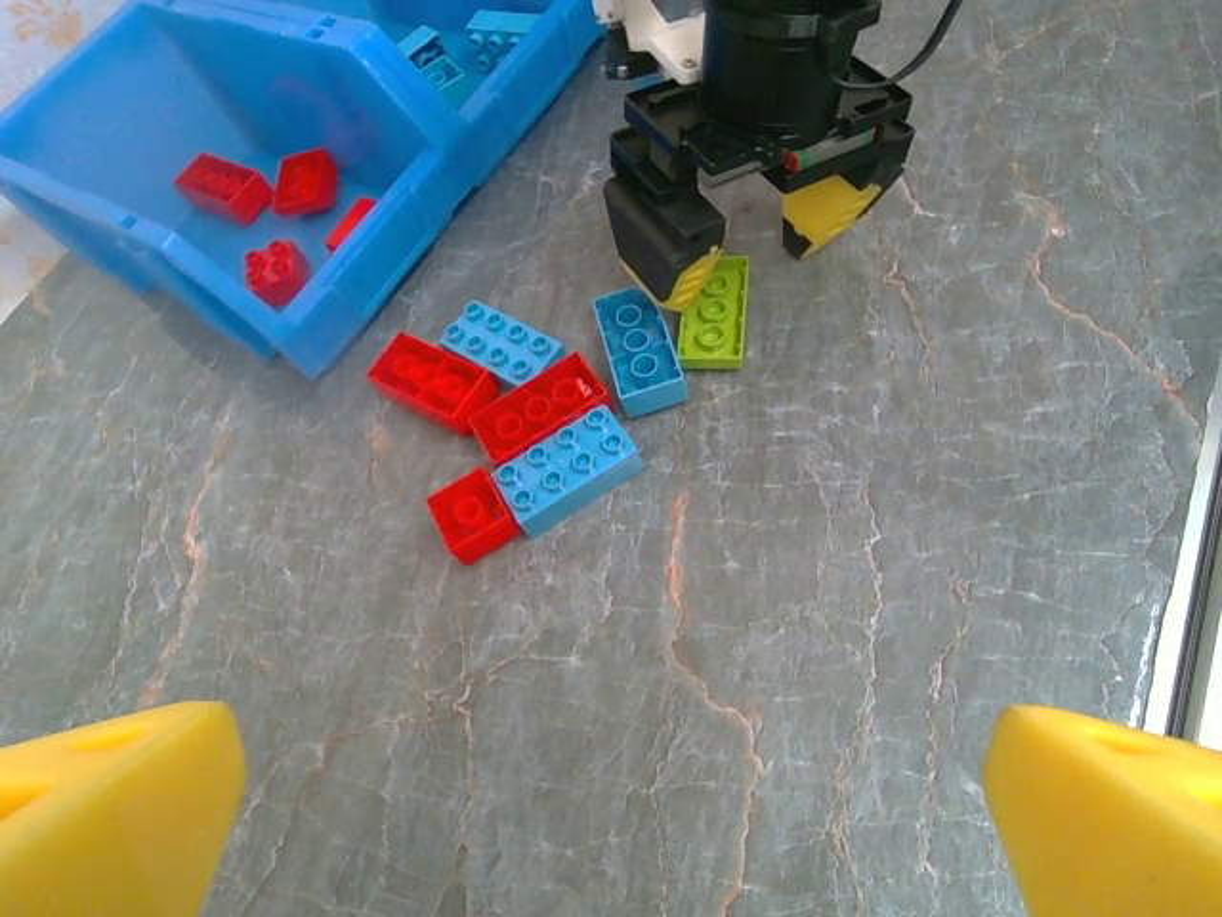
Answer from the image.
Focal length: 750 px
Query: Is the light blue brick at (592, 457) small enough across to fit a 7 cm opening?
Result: Yes.
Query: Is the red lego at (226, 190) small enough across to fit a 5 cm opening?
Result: Yes.
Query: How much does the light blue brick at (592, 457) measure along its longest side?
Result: Around 6.2 cm.
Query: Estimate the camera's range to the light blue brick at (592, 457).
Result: Around 34.1 cm.
